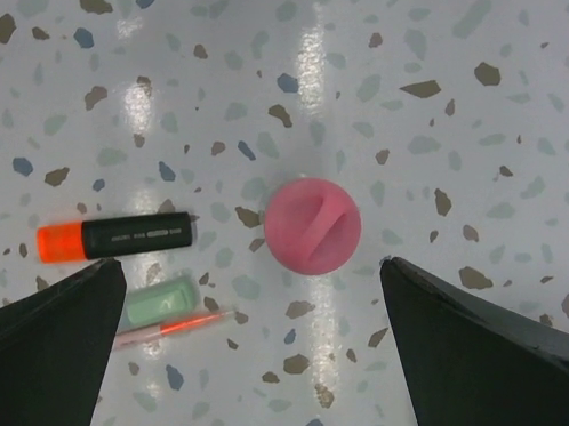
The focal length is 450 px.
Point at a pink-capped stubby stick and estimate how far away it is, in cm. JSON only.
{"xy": [310, 225], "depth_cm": 18.1}
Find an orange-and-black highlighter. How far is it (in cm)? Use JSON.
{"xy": [115, 236], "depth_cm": 30.5}
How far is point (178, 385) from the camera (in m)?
0.33
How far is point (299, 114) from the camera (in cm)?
30.9
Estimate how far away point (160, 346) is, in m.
0.33
